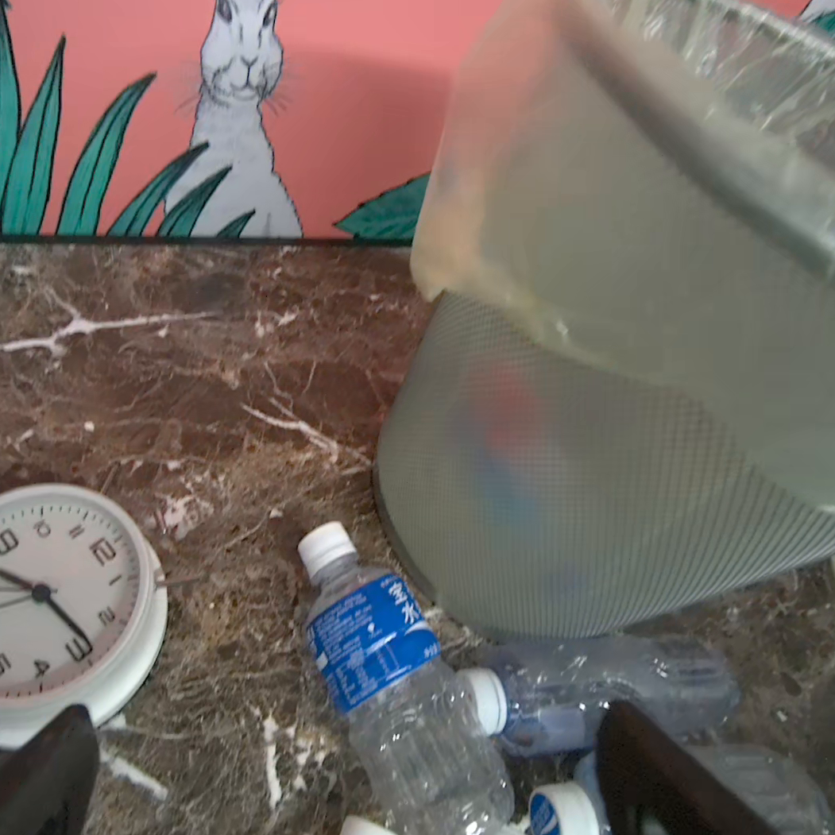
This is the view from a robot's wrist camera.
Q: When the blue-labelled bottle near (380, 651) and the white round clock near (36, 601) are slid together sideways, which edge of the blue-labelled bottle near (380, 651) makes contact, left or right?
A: left
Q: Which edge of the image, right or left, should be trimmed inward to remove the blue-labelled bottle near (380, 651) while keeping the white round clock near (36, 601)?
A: right
